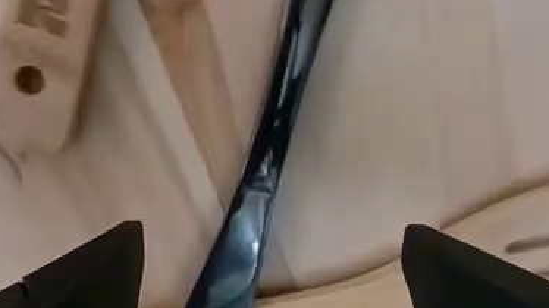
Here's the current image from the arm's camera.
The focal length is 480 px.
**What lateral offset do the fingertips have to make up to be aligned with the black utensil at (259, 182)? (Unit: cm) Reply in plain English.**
Roughly 0.2 cm left for the black utensil at (259, 182).

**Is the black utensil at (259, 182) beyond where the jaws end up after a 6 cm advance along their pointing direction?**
No.

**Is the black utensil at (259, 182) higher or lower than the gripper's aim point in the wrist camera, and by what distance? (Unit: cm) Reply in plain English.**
Looks like 0.5 cm up.

